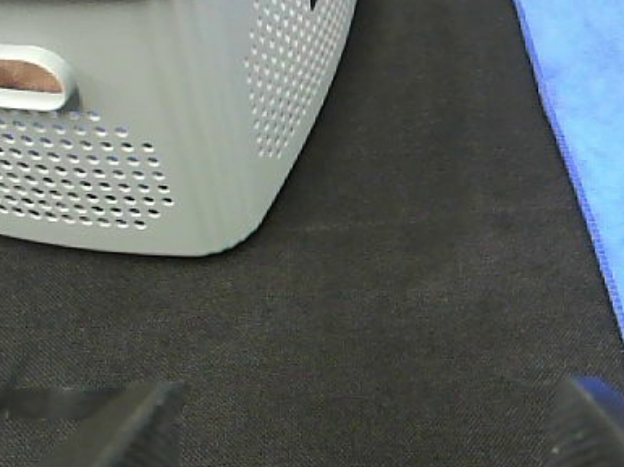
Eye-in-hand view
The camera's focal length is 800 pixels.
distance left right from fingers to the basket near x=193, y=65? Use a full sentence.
The off-center distance of the basket near x=193, y=65 from the gripper centerline is 7.2 centimetres left.
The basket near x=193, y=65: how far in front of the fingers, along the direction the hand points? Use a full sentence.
Along where the gripper points, the separation between its tips and the basket near x=193, y=65 is 26.1 centimetres.
